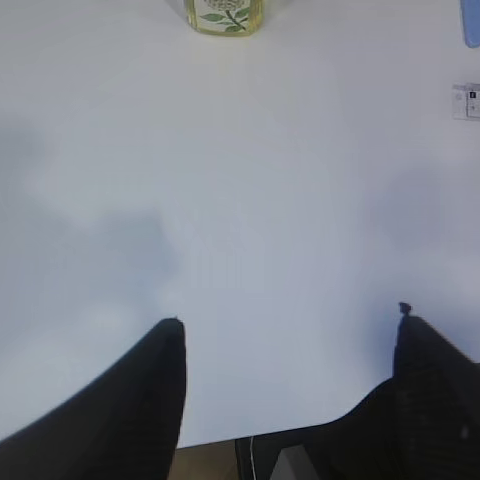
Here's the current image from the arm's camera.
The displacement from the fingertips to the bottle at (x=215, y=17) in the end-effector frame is 5.4 cm left, 8.4 cm up and 29.7 cm forward.
